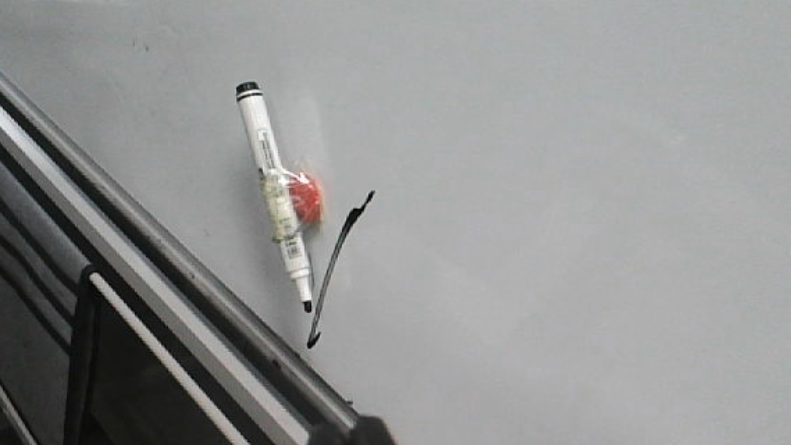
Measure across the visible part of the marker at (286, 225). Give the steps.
Actual size ≈ 13.5 cm
Edges: (246, 82), (310, 311)
Size in pixels = √((310 - 246)² + (311 - 82)²) = 238 px
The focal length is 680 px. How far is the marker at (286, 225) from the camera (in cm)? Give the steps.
Distance from the camera = focal length × actual size / size in pixels = 680 × 13.5 / 238 = 38.6 cm
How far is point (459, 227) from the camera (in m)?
0.328
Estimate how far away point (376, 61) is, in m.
0.345
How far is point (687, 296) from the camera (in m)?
0.259
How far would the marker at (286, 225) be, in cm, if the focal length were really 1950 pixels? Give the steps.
Distance from the camera = focal length × actual size / size in pixels = 1950 × 13.5 / 238 = 110.6 cm
